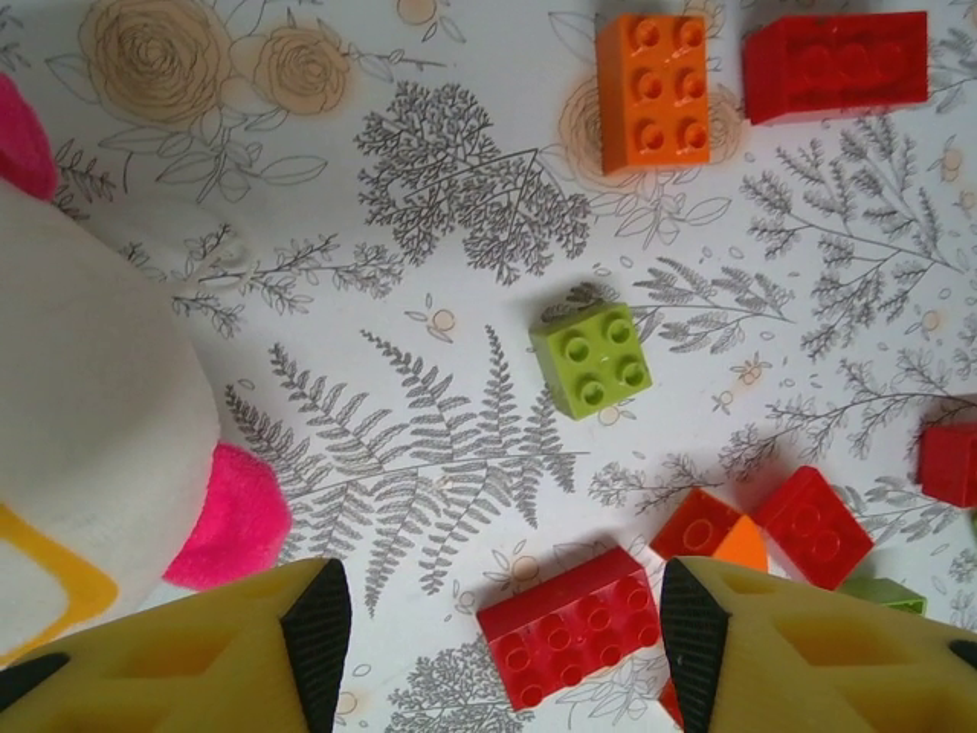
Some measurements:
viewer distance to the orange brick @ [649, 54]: 7.6 inches
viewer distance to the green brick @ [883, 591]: 10.1 inches
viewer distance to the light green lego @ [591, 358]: 7.9 inches
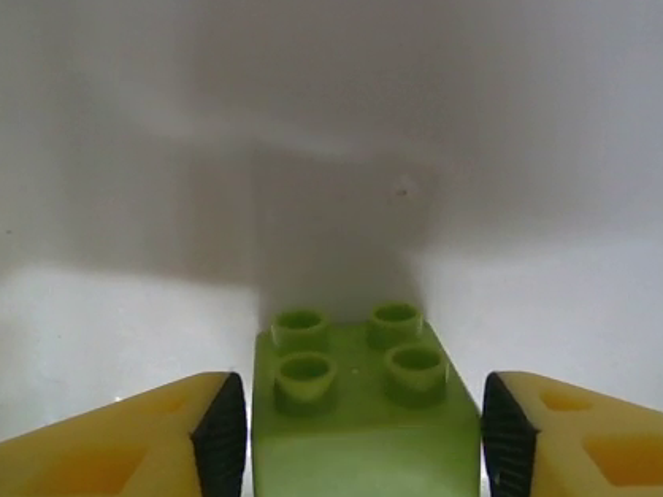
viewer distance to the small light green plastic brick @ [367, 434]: 3.2 inches
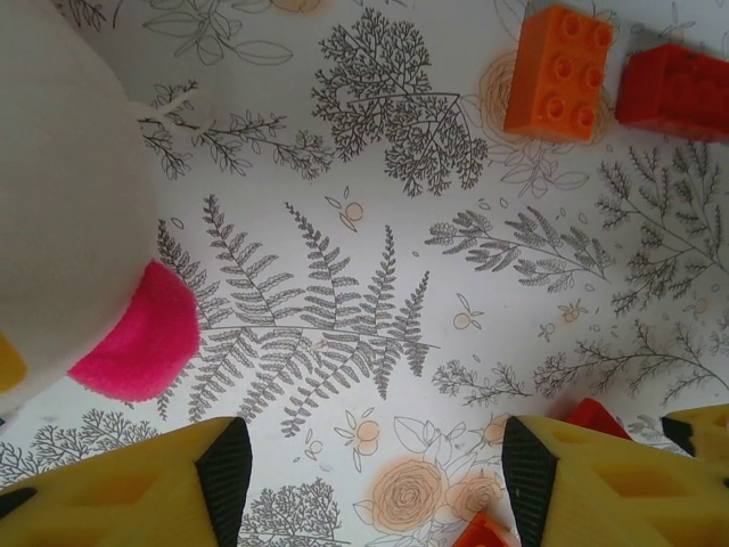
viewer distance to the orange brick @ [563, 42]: 7.0 inches
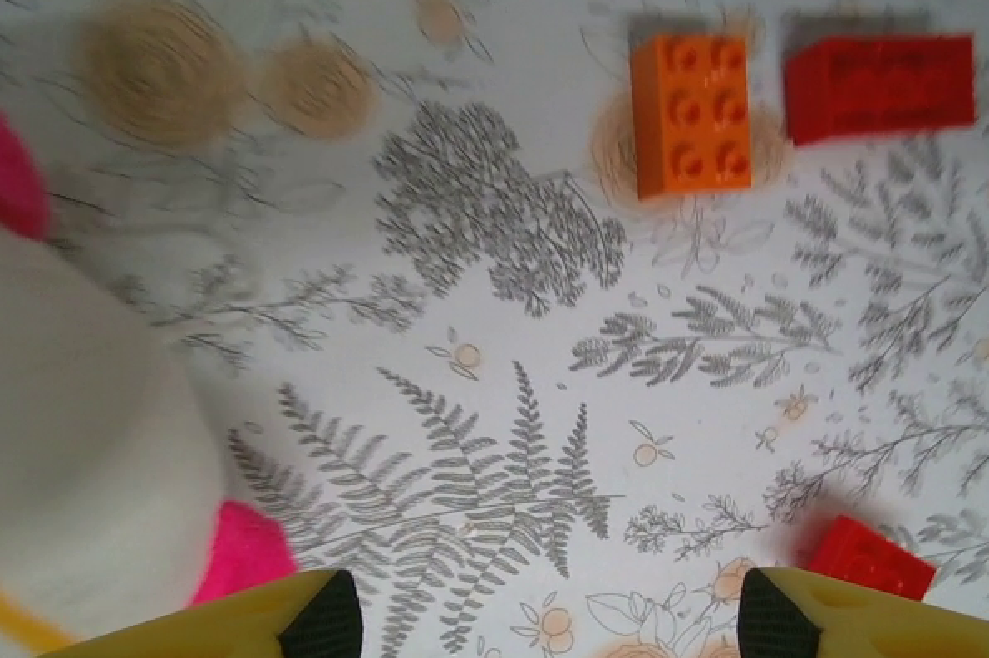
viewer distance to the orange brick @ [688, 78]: 7.9 inches
